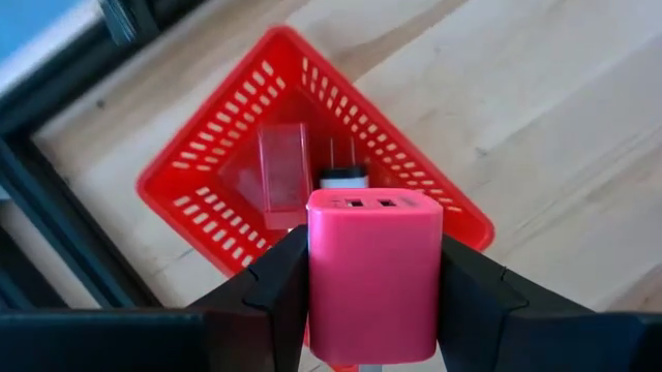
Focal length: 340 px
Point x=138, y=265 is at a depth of 9.2 in.
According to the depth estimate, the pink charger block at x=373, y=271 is 3.1 in from the camera.
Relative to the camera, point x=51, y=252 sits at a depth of 9.1 in.
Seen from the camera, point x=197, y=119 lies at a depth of 6.6 in.
